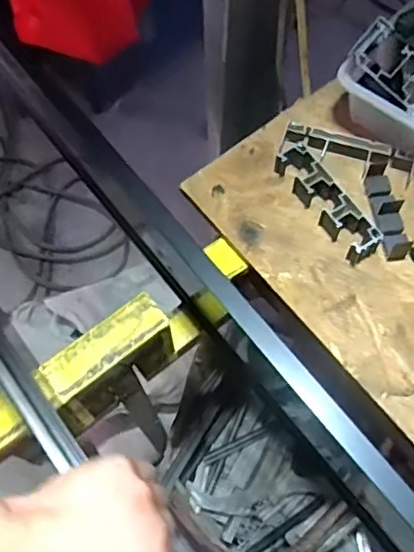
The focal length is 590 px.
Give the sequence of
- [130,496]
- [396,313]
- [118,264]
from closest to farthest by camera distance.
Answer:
[130,496]
[396,313]
[118,264]

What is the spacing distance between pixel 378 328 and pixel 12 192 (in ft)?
4.664

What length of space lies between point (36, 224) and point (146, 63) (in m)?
0.575

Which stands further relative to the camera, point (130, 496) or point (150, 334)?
point (150, 334)

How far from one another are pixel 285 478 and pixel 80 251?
2.920ft

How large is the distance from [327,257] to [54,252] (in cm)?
122.1

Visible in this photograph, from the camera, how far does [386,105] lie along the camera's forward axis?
2.000ft

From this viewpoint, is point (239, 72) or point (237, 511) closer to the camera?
point (239, 72)

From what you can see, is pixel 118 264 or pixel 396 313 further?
pixel 118 264

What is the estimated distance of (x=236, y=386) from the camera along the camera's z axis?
3.686 feet

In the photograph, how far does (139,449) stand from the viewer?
1.288 meters

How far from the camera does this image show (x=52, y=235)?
5.575 ft

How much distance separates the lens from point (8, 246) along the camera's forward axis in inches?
66.36

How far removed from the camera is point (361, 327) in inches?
22.27

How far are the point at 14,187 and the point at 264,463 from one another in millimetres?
1123

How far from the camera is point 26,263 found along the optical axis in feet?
5.471

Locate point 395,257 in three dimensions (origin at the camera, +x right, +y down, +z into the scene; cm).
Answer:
(18.5, -1.8, 58.3)

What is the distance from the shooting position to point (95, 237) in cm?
168.1

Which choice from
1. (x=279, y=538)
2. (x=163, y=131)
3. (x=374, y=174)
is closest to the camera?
(x=374, y=174)

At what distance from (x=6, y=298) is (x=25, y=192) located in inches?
12.94

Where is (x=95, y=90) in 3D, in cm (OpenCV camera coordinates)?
(-33.4, -55.3, 176.4)

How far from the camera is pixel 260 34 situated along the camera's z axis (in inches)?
28.03

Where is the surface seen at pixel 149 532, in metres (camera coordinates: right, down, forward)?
(-0.035, 0.156, 0.364)
